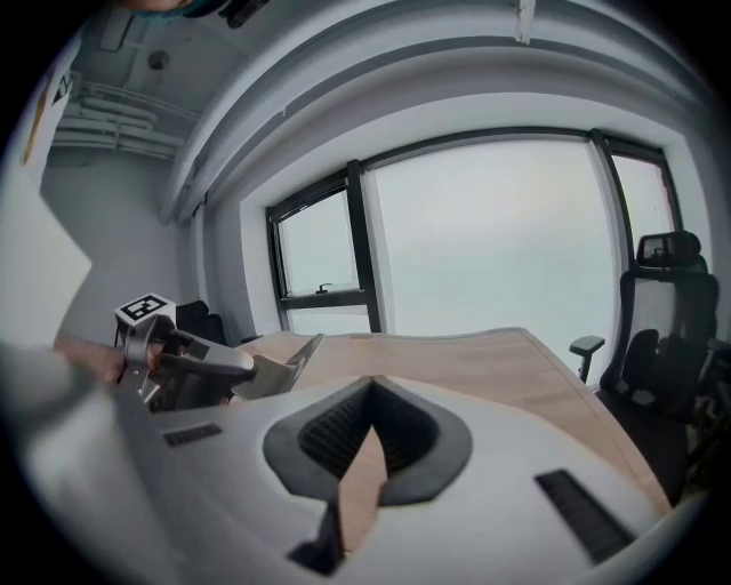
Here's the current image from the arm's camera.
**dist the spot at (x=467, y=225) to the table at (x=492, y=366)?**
Roughly 78.1 cm in a straight line.

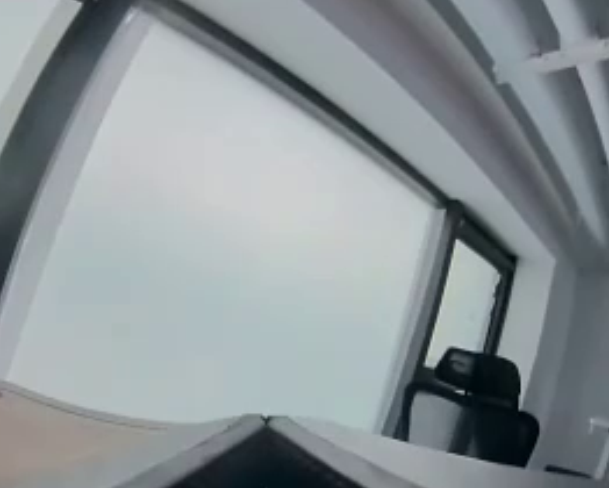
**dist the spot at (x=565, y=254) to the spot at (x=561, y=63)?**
Roughly 192.6 cm in a straight line.

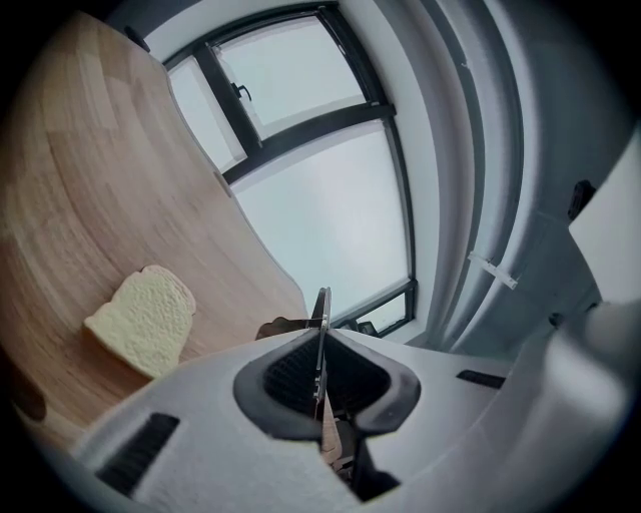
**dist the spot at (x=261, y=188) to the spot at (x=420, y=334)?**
Roughly 274.1 cm in a straight line.

